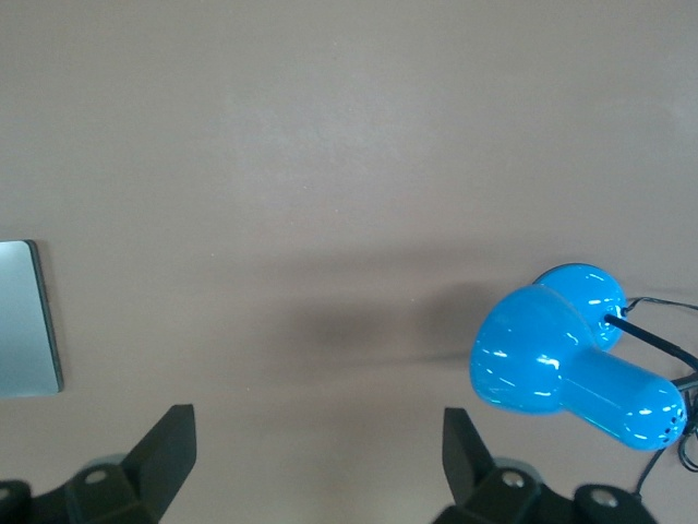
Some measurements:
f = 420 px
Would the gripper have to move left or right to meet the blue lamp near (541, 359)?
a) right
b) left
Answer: a) right
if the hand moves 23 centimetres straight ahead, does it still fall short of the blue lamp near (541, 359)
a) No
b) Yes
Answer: a) No
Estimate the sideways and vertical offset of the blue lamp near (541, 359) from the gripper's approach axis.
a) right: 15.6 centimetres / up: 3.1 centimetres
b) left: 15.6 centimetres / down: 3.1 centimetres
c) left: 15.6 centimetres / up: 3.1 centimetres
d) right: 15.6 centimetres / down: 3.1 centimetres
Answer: d) right: 15.6 centimetres / down: 3.1 centimetres
